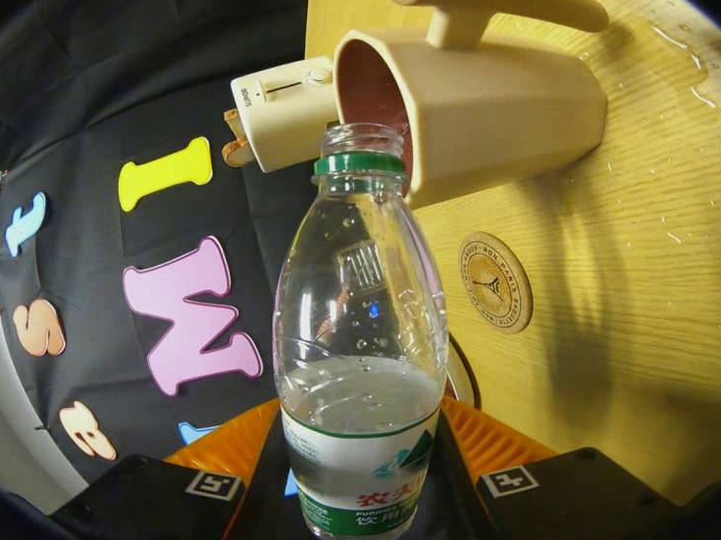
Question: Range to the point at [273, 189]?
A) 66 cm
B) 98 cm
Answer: A

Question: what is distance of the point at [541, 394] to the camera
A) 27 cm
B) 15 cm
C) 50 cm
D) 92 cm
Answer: A

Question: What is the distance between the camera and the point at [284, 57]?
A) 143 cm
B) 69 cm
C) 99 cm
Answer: B

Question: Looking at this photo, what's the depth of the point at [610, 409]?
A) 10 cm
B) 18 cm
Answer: B

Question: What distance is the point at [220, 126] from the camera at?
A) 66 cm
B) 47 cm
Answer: A

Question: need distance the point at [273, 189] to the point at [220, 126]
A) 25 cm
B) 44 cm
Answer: A

